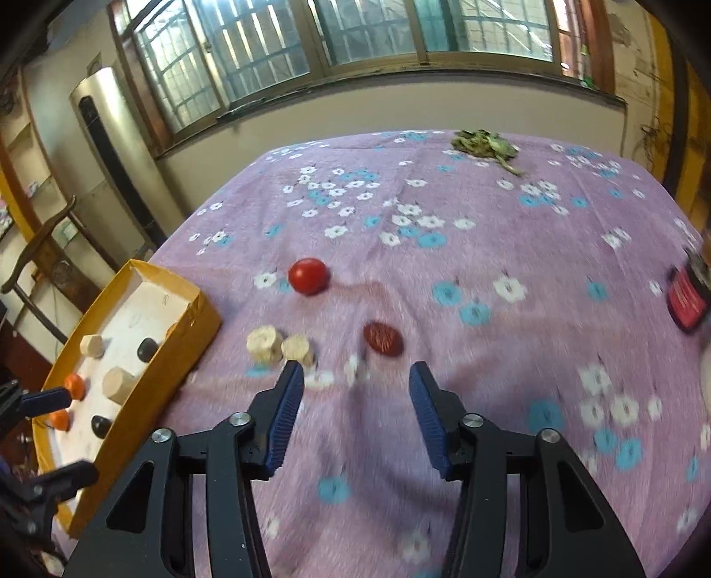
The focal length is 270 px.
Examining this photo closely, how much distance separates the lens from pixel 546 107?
0.677 meters

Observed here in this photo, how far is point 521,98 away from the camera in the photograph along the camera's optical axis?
701 millimetres

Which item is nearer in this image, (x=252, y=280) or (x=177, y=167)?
(x=252, y=280)

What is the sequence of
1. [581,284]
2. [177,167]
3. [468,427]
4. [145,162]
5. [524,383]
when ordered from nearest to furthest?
[468,427] < [524,383] < [581,284] < [145,162] < [177,167]

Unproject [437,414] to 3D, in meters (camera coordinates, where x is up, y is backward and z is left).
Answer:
(-0.038, -0.080, -0.028)

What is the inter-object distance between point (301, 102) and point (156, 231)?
1275mm

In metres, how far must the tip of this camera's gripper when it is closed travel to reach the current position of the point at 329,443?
0.055

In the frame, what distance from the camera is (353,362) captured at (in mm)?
177

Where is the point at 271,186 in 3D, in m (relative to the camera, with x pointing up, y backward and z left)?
(0.184, -0.414, 0.136)

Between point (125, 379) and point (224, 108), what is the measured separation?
5.363 ft

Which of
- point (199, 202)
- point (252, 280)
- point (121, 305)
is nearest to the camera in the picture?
point (252, 280)

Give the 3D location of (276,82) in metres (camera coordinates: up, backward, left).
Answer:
(1.200, -1.145, 0.430)

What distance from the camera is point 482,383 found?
14.7 cm

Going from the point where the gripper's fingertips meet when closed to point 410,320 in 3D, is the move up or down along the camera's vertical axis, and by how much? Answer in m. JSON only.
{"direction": "up", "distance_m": 0.020}

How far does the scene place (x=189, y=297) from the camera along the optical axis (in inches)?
9.81

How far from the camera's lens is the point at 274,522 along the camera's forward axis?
0.378ft

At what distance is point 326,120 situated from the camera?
3.492 ft

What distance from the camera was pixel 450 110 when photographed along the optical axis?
2.845 feet

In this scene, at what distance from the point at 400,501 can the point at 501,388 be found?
88mm

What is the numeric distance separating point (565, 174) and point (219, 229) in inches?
20.87

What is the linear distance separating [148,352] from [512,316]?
0.323 meters

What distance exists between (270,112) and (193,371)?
1.341 meters

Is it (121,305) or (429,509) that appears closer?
(429,509)

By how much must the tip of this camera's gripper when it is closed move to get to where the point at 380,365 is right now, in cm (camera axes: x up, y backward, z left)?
(-0.8, -4.3, -1.7)

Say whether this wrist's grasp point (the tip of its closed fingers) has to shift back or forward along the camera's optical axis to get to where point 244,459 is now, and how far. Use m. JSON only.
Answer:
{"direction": "back", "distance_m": 0.066}

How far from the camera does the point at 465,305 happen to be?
0.188m

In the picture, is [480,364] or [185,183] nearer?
[480,364]
